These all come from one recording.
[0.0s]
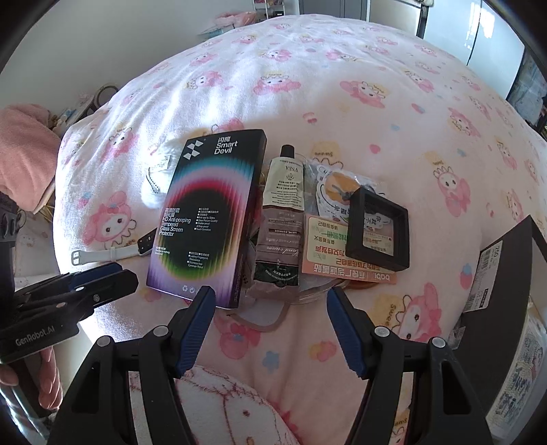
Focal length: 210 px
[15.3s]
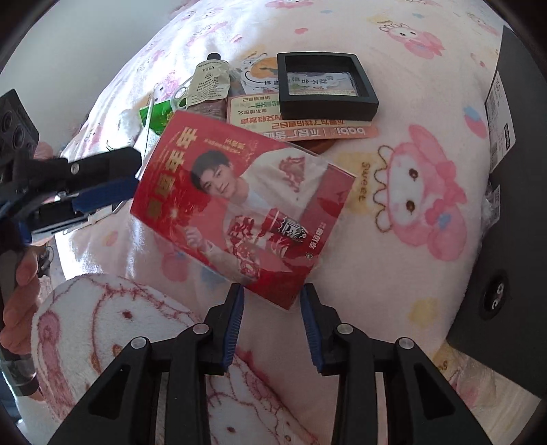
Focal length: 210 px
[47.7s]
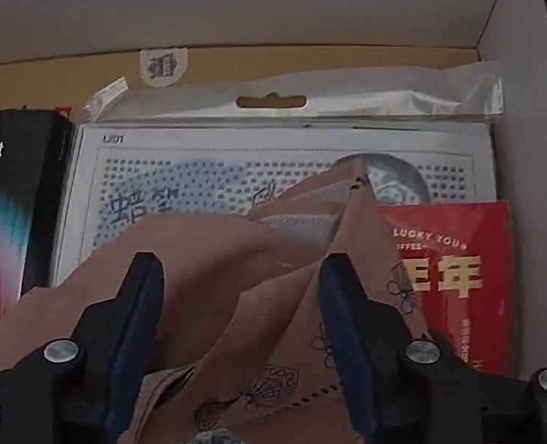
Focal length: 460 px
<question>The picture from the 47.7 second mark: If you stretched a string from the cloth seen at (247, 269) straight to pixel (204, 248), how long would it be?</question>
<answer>About 1.5 cm apart.</answer>
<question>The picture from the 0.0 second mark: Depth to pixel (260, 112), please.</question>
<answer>28.5 cm or so.</answer>
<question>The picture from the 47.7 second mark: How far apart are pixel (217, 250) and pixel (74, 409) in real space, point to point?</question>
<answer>7.6 cm or so.</answer>
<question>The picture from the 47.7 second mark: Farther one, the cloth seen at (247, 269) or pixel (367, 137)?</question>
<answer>I think pixel (367, 137).</answer>
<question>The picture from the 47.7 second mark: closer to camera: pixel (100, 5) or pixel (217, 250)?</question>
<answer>Closer: pixel (217, 250)</answer>
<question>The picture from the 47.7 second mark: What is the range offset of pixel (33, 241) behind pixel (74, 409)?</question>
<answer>About 10.1 cm.</answer>
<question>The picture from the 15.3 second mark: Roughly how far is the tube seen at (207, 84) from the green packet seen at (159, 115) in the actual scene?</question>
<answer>Close to 10.3 cm.</answer>
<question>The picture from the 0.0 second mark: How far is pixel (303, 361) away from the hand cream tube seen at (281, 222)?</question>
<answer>Estimated: 13.1 cm.</answer>
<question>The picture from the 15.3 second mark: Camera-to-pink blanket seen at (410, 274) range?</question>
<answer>10.0 cm from the camera.</answer>
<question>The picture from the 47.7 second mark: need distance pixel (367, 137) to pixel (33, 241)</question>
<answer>It's about 14.1 cm.</answer>
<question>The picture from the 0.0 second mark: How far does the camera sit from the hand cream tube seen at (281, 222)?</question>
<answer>Its depth is about 18.0 cm.</answer>
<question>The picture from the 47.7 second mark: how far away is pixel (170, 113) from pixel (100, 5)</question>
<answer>Somewhere around 5.6 cm.</answer>
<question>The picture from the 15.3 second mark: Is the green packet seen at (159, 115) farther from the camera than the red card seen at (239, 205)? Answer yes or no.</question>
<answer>Yes.</answer>
